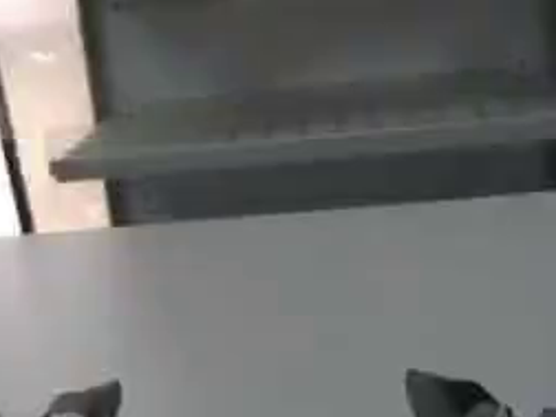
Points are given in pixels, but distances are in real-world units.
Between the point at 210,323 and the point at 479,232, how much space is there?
22.3cm

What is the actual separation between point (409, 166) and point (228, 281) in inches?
41.88

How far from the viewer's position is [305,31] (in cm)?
147.9

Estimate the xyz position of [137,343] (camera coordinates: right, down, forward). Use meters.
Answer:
(-0.085, 0.082, 0.439)

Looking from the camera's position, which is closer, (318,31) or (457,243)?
(457,243)

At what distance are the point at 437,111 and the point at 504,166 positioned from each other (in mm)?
349

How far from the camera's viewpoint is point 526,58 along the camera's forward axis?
1467mm

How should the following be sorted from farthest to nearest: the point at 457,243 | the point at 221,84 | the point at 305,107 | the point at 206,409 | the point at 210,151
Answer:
the point at 221,84
the point at 305,107
the point at 210,151
the point at 457,243
the point at 206,409

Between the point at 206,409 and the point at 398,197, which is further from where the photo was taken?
the point at 398,197

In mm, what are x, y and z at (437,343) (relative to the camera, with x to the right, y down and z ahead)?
(88, 74, 404)

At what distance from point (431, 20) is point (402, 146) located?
0.420 metres

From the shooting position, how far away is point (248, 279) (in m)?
0.514

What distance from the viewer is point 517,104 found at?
48.19 inches

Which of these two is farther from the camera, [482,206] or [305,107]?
[305,107]

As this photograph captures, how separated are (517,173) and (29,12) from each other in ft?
3.784

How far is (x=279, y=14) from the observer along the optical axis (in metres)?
1.471

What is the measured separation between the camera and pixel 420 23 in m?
1.461

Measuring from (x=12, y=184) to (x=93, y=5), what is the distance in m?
0.532

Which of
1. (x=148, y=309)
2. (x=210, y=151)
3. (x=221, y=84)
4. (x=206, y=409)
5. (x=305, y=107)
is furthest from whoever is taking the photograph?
(x=221, y=84)

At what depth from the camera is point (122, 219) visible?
1.613 meters

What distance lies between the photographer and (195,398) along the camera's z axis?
375mm

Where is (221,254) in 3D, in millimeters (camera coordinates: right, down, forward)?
(-44, 36, 562)

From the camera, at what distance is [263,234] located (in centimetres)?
59.6
